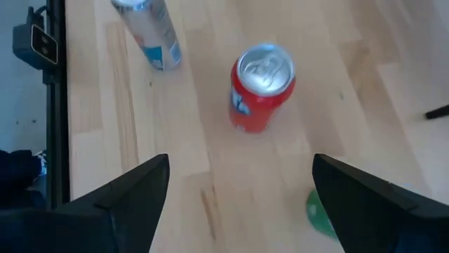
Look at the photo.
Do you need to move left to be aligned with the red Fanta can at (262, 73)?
No.

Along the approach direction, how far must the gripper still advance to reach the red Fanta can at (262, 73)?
4.5 inches.

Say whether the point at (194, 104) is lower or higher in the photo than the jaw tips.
Higher.

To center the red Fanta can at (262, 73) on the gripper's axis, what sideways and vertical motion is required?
0.9 inches to the right, then 1.1 inches up.

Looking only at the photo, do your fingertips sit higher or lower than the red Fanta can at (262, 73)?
Lower.

